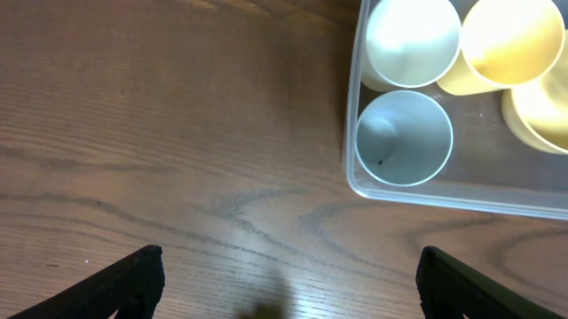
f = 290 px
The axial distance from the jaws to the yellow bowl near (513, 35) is 196 millimeters.
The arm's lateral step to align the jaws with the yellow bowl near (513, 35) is 195 millimeters to the right.
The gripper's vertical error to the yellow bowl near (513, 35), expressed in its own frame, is 60 millimeters up.
